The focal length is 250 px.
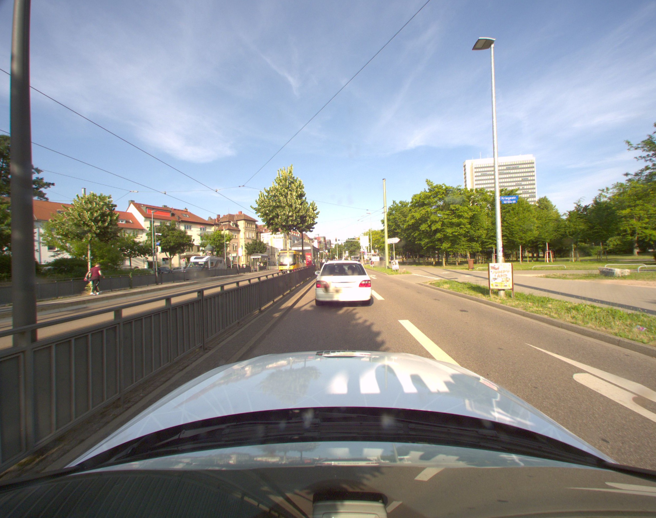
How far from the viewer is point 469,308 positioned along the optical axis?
22.6 feet

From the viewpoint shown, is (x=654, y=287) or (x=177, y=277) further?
(x=177, y=277)

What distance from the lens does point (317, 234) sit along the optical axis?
31.2 meters

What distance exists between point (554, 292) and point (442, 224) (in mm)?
18971

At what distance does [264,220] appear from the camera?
1268 cm

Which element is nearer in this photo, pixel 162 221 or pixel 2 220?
pixel 2 220

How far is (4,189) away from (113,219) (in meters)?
11.7

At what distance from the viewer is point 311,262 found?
21.4 metres

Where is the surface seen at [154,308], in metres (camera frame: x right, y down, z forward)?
(-2.09, 0.59, 2.88)

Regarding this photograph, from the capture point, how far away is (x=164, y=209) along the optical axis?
2500 inches

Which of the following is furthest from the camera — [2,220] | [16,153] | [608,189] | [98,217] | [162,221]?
[162,221]

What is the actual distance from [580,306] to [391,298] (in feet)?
16.3

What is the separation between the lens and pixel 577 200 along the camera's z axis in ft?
91.2

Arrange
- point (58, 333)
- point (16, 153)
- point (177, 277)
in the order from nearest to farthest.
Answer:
point (16, 153), point (58, 333), point (177, 277)

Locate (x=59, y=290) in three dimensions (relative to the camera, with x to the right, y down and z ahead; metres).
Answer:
(-13.65, 1.63, 12.28)

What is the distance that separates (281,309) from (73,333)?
5.28 m

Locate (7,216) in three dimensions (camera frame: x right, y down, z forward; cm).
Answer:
(-3169, -391, 2393)

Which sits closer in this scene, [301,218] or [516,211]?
[301,218]

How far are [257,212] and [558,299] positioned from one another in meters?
12.5

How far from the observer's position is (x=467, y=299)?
8405 millimetres

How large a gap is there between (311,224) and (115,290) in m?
13.1

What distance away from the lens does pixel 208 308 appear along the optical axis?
4.02 metres

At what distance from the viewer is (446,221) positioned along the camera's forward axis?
84.4 ft
